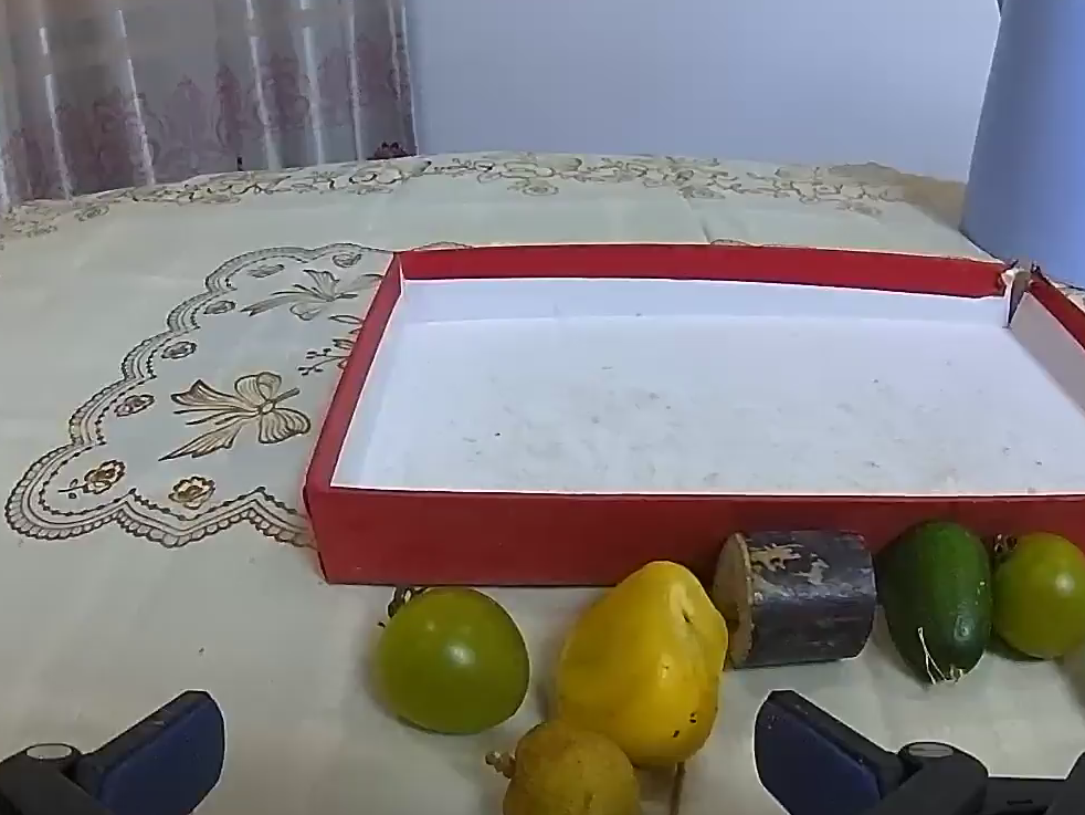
The green tomato located at (x=452, y=658) stays where it is. Does the tray located at (x=765, y=513) need to move up or down in the image to get there?
Answer: down
The green tomato located at (x=452, y=658): which way does the yellow pear have to move to get there, right or left?
Answer: left
I need the tray located at (x=765, y=513) at the small brown fruit located at (x=571, y=796). Do I move it left or right in the picture?
Answer: left
Is the measured width of the green tomato located at (x=452, y=658) above 0.7 inches? Write 1 for yes and 0 for no.
Answer: 1
To get to the green tomato located at (x=452, y=658), does the small brown fruit located at (x=571, y=796) need to travel up or down in the frame?
Answer: up
